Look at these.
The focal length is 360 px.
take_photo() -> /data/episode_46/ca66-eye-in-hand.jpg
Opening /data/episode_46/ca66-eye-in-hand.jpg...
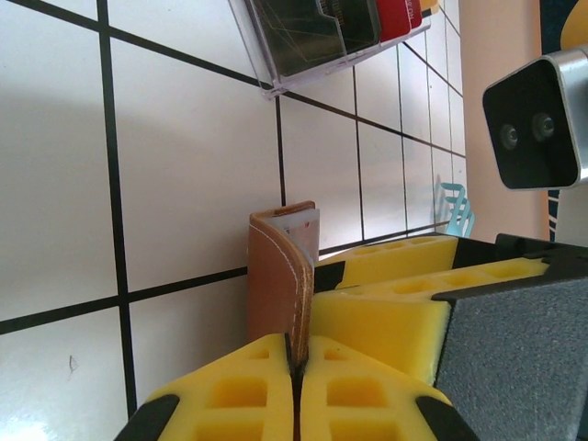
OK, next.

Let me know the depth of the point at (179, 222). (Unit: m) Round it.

0.16 m

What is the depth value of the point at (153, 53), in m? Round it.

0.15 m

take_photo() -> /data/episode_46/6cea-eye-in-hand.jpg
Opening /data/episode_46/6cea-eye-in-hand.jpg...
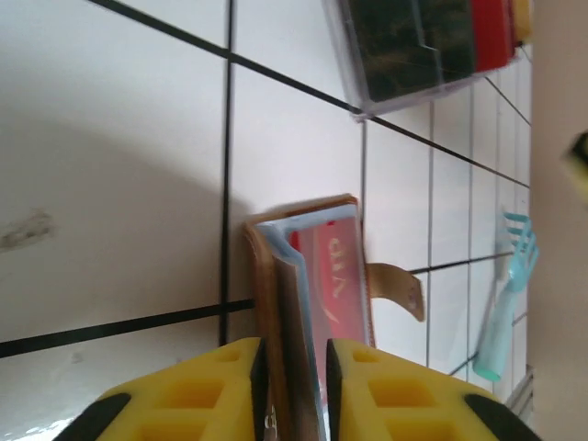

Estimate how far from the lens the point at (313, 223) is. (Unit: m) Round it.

0.17 m

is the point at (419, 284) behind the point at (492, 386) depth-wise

No

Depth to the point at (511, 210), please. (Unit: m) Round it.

0.49 m

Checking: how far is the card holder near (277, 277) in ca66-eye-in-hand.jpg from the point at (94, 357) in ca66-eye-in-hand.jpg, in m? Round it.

0.07 m

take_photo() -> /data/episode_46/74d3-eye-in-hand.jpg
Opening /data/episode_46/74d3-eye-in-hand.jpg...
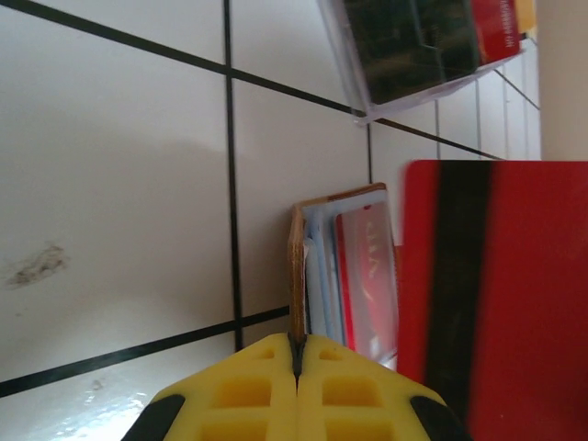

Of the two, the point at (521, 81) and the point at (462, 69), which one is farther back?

The point at (521, 81)

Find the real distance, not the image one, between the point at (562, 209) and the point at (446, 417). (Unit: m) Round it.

0.04 m

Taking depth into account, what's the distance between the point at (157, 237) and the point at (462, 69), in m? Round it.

0.17 m

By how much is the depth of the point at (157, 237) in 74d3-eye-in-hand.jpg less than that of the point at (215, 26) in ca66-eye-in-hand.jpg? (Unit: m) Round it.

0.05 m

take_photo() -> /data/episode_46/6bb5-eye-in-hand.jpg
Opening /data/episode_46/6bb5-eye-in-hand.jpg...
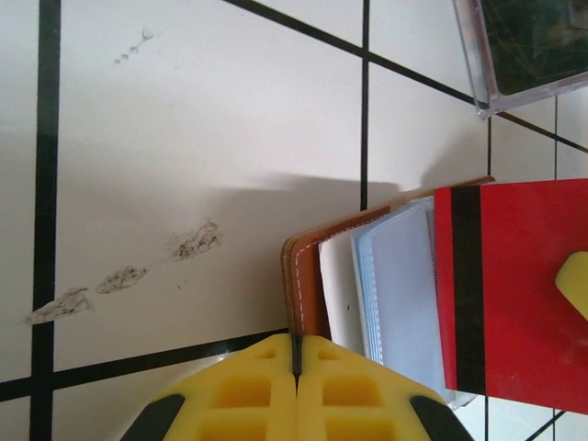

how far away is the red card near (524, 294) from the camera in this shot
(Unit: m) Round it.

0.14 m

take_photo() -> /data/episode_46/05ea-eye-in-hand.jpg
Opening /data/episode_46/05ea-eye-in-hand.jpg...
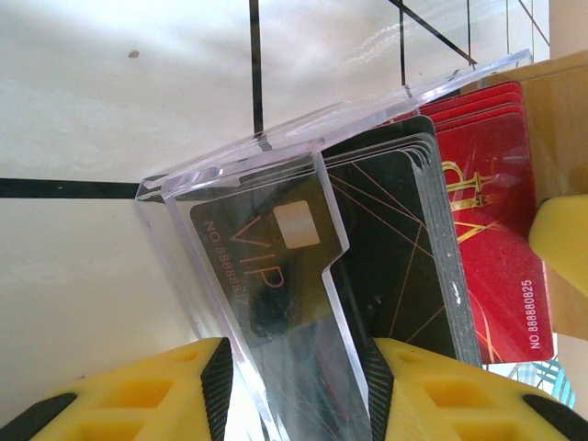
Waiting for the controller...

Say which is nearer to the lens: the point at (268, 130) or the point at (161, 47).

The point at (161, 47)

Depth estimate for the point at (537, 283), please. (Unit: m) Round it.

0.11 m

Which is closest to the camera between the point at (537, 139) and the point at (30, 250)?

The point at (30, 250)

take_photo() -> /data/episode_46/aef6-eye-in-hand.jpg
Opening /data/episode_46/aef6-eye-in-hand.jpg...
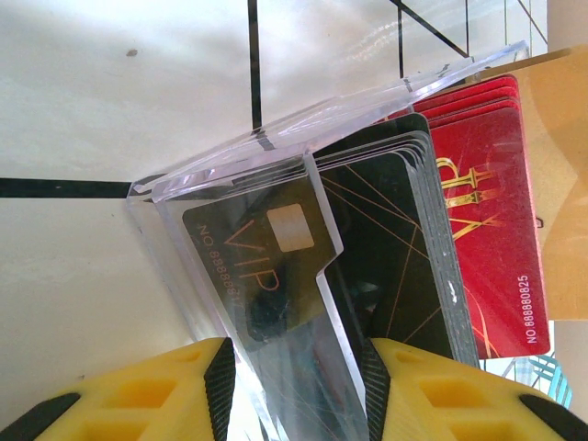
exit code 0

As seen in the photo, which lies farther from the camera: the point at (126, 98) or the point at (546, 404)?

The point at (126, 98)

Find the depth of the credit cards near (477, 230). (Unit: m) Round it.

0.11 m

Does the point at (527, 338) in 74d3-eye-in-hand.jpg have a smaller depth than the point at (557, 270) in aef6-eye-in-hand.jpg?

Yes

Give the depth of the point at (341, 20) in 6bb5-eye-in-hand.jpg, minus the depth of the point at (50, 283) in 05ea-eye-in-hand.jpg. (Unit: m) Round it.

0.05 m

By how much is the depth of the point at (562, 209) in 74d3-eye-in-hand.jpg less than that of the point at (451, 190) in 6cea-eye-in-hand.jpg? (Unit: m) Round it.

0.26 m

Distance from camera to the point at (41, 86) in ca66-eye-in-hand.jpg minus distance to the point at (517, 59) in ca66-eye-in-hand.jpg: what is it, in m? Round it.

-0.48 m

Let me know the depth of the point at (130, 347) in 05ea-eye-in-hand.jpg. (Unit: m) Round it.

0.09 m

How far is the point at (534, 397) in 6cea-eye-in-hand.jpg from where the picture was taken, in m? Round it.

0.60 m

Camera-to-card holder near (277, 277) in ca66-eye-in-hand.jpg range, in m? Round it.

0.12 m

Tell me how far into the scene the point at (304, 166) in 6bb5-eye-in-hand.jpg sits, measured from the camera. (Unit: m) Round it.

0.12 m

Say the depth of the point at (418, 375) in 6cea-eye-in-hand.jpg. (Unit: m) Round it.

0.07 m

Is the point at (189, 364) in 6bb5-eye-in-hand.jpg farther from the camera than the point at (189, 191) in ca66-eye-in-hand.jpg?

No

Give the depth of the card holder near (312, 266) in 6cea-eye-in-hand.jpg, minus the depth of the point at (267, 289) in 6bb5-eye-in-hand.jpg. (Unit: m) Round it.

0.05 m

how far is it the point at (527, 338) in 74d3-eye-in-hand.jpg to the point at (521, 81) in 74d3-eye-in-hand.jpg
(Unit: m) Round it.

0.54 m

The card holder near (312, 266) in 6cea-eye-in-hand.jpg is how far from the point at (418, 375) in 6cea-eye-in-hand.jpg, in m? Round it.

0.10 m

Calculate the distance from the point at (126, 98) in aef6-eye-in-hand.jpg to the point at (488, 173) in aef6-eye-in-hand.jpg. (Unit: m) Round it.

0.10 m

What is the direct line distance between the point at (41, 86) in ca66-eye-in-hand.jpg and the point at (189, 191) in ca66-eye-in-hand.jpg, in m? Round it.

0.06 m

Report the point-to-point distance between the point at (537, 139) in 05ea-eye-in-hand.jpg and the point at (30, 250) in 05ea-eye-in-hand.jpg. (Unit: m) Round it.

0.13 m

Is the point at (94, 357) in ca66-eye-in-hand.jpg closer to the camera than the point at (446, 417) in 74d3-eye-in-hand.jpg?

No

